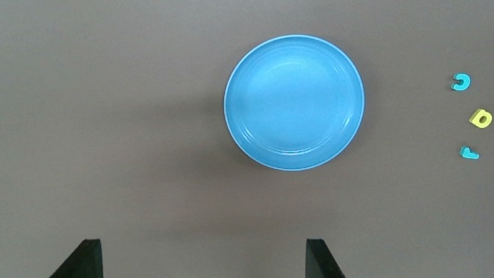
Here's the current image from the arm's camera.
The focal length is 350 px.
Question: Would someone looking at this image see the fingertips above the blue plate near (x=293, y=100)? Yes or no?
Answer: No.

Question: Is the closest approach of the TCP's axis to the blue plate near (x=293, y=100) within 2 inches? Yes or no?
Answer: No.

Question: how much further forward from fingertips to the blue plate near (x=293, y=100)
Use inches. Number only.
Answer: 13.8

